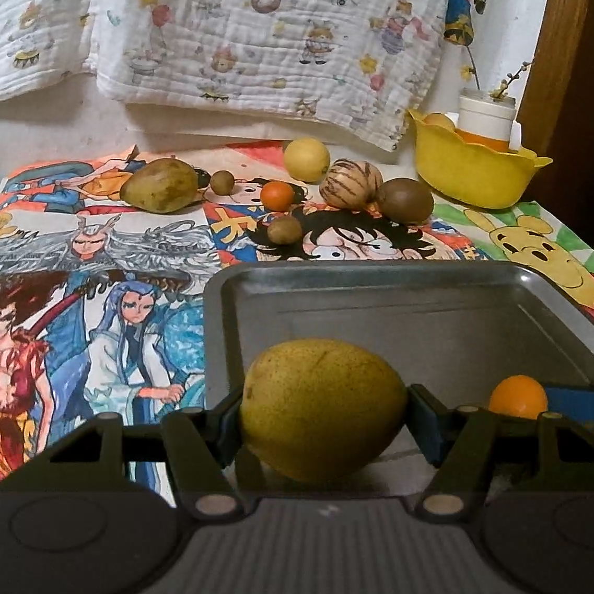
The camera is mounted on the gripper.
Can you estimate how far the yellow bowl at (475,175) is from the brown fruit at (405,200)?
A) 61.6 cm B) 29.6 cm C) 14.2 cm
C)
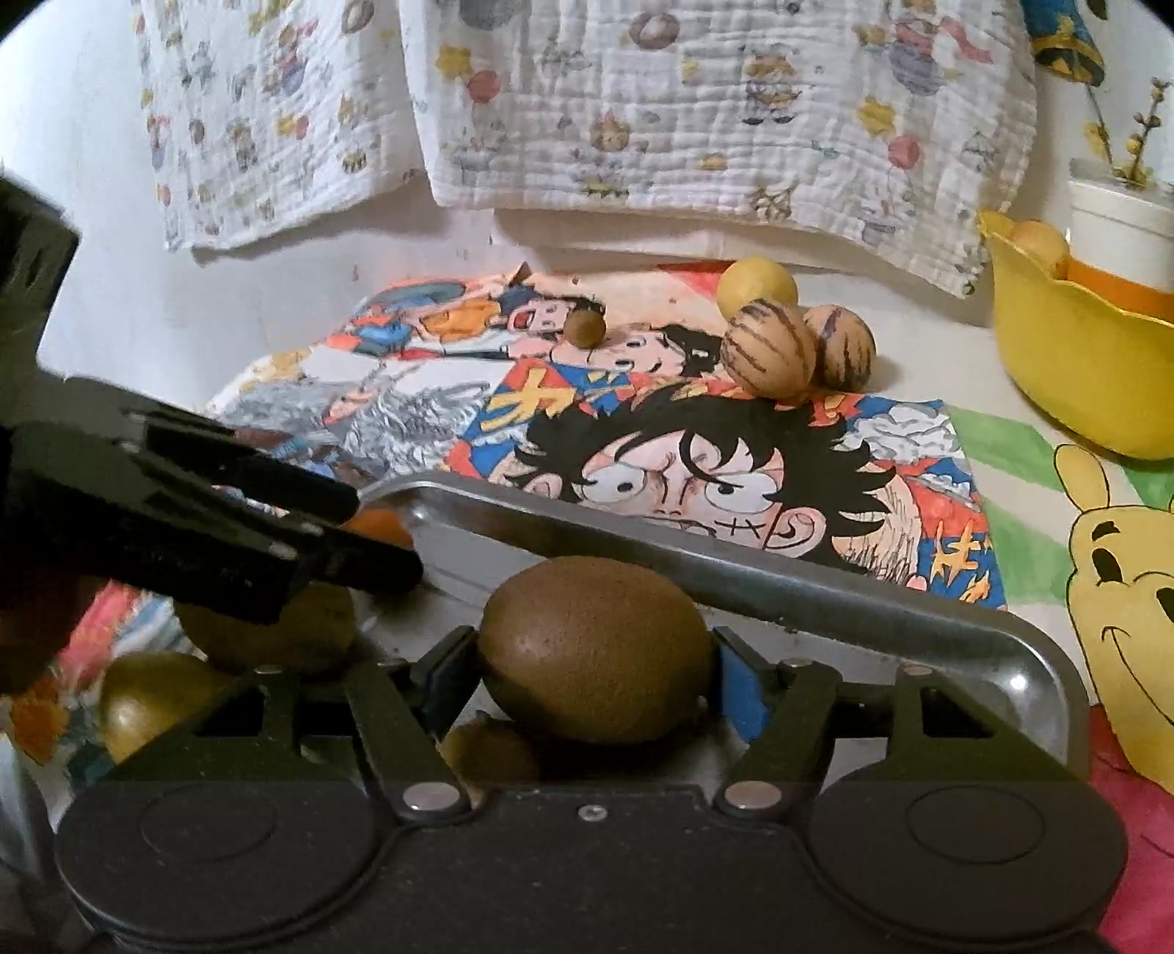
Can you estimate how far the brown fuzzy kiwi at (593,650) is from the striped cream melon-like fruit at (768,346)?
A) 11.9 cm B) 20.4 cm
B)
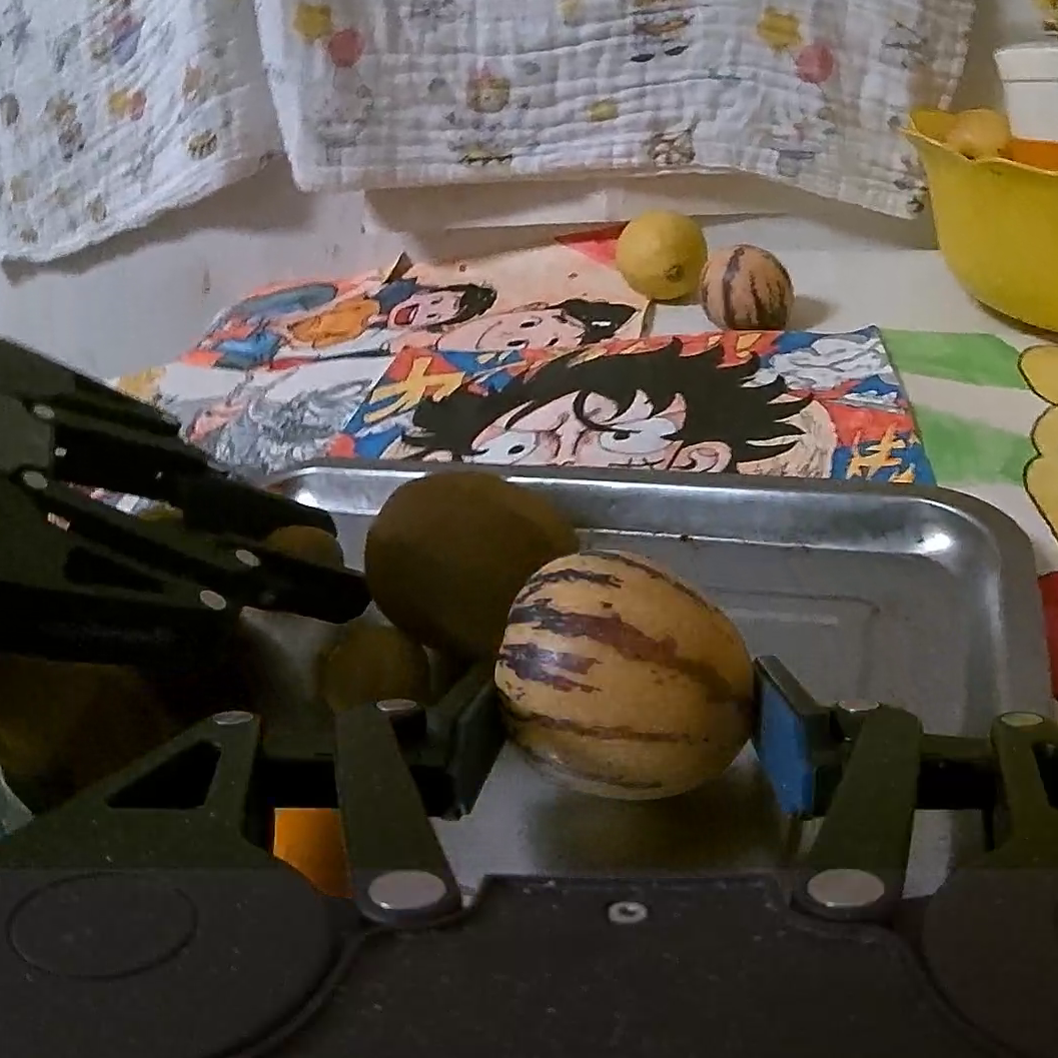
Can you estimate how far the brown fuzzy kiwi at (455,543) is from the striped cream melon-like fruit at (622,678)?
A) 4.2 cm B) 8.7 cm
B)
